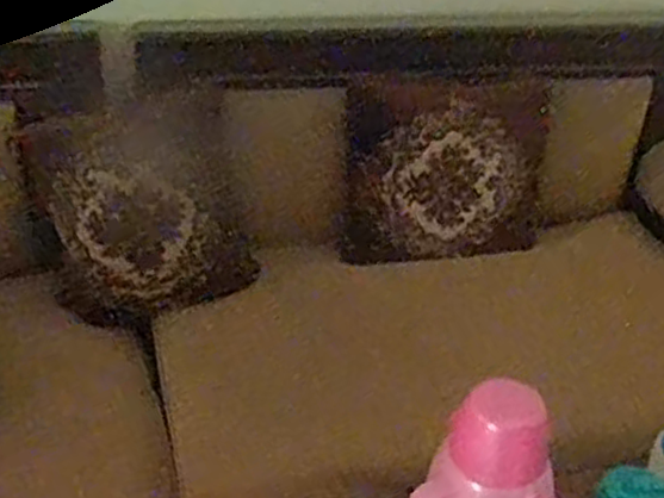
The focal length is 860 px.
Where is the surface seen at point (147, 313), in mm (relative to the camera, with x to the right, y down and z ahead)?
(-309, 109, 1442)

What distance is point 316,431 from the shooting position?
1.512m

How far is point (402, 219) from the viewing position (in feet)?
5.164

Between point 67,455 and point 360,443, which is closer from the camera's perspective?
point 67,455

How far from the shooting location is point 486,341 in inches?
62.81

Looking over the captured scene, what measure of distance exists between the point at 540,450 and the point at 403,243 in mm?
814

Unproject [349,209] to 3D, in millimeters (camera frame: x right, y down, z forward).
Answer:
(33, -75, 1598)

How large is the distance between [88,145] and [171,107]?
166mm

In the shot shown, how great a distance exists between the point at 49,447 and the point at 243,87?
27.66 inches

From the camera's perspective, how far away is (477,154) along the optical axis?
156.6 centimetres

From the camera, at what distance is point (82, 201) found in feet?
4.664

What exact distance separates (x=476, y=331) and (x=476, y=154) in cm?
33.0

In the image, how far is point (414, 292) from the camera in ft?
5.227

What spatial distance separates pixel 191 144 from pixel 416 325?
0.528m

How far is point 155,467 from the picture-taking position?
1.433 m

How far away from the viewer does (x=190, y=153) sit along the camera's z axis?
1.529 meters

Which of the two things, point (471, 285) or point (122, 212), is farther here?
point (471, 285)

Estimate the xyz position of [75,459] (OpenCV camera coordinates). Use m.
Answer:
(-0.413, 0.339, 1.392)

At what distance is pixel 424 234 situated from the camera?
1.578 m

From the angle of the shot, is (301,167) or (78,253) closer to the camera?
(78,253)

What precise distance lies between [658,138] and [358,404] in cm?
86.3
